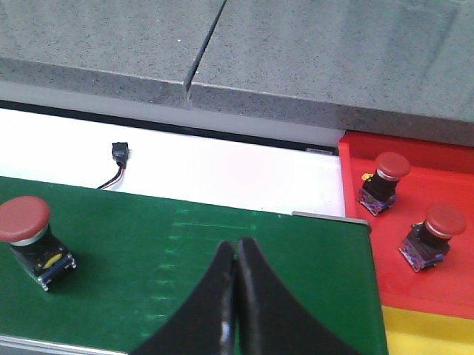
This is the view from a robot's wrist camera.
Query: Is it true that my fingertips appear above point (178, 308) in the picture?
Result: yes
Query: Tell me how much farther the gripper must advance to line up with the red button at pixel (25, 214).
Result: 0.141 m
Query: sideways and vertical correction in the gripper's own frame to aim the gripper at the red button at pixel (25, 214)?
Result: left: 0.157 m / down: 0.055 m
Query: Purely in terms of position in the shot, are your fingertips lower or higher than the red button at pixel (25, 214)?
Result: lower
